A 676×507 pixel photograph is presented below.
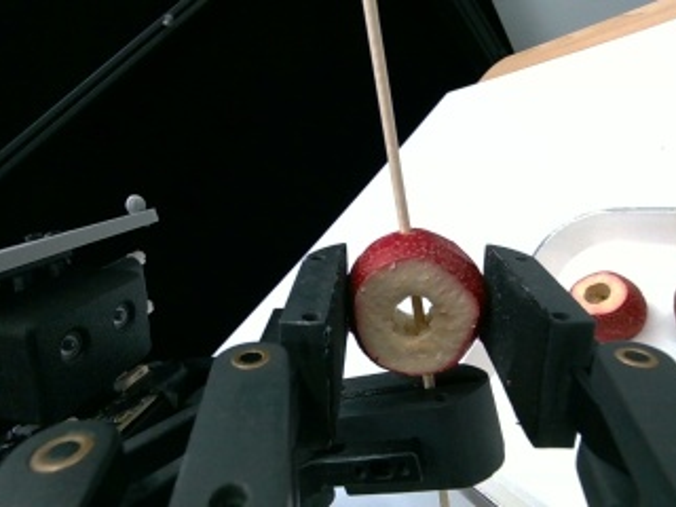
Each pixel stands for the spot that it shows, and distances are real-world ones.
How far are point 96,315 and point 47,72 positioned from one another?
1158mm

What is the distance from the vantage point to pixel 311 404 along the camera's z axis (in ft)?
0.236

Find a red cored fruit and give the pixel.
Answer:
[417, 303]

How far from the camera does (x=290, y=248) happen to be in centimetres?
134.3

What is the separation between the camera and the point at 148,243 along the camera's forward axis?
1.186m

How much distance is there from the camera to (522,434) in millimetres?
191

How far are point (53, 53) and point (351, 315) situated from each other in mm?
1240

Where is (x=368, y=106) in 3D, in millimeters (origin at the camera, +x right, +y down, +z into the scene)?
(96, -446, 1391)

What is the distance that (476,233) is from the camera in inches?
12.95

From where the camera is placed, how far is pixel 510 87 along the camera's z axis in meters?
0.476

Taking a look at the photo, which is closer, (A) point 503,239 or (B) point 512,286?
(B) point 512,286

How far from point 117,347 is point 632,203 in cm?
25.5

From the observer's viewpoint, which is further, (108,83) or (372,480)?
(108,83)

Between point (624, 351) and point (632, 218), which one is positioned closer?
point (624, 351)

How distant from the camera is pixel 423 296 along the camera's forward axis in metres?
0.082

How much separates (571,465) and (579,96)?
308mm

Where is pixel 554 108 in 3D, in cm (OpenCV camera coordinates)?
(18.4, -12.3, 37.5)

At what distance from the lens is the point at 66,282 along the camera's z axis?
0.145 meters
